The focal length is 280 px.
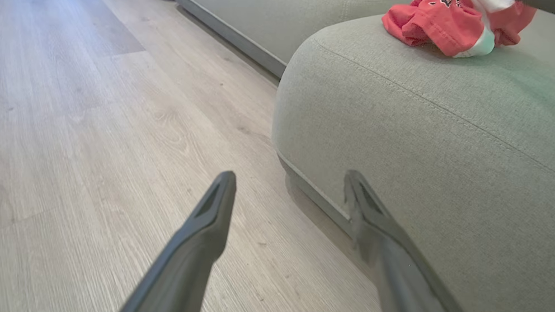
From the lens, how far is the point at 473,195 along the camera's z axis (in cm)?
27.7

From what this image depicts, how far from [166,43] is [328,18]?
74.2 cm

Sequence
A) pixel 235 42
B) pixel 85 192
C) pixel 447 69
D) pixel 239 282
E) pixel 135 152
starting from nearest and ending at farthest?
pixel 447 69 < pixel 239 282 < pixel 85 192 < pixel 135 152 < pixel 235 42

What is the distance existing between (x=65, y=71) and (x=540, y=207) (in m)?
1.18

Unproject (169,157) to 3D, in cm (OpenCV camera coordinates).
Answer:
(-25.6, 0.3, 66.5)

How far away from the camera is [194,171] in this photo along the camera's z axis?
64.1cm

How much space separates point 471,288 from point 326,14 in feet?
2.06

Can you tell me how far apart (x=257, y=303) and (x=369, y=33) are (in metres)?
0.46

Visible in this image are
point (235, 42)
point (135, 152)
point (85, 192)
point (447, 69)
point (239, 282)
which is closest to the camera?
point (447, 69)

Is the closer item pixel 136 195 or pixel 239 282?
pixel 239 282

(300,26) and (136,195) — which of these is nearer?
(136,195)

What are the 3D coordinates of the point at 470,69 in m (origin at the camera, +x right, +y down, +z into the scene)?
(0.243, -0.109, 0.320)

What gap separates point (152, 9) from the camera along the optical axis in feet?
4.55

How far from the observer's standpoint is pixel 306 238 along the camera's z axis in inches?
21.45

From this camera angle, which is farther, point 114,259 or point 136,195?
point 136,195

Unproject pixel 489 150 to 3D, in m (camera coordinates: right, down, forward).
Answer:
(0.221, -0.005, 0.266)

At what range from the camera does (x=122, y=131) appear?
2.335 ft

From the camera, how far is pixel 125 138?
69.5 cm

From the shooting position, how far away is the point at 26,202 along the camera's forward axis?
54.1 centimetres

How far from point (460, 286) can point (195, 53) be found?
3.541 feet

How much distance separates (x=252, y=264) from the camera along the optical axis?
0.50 m

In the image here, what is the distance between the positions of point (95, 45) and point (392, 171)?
116.2 cm

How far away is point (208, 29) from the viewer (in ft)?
4.16
